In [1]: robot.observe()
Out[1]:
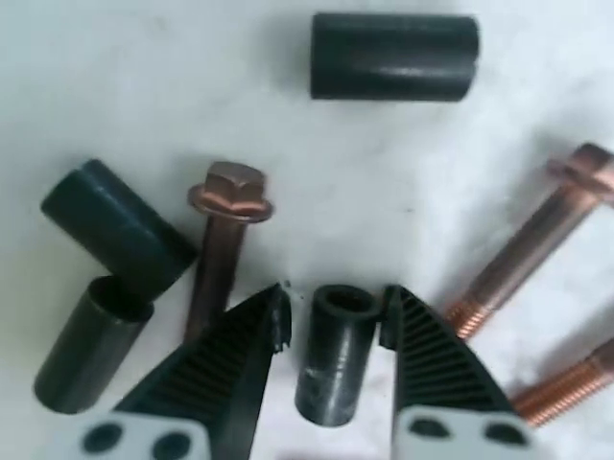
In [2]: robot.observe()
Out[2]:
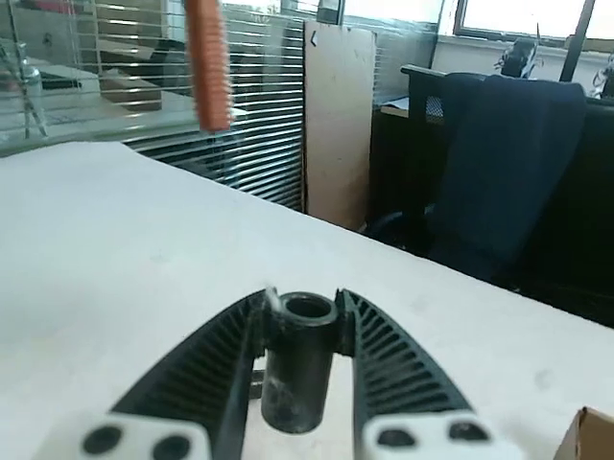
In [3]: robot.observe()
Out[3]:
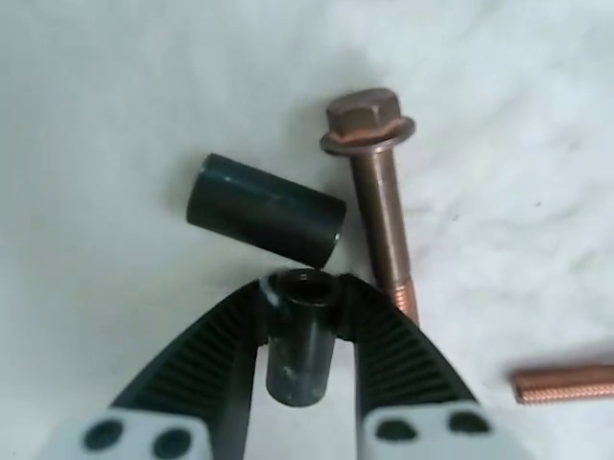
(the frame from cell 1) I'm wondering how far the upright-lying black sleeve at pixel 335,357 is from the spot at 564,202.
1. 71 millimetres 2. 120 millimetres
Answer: 1.
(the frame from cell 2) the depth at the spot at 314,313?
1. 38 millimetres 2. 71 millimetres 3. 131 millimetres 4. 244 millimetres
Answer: 3.
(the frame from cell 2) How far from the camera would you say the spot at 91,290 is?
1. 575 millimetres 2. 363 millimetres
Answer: 2.
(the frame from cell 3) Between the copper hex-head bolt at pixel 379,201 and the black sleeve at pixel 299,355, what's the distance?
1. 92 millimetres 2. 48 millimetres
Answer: 2.
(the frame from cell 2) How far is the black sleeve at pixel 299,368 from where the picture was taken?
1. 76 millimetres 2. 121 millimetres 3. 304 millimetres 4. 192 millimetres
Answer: 2.
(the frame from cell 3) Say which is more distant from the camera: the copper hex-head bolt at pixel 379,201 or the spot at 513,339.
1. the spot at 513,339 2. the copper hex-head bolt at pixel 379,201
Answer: 1.
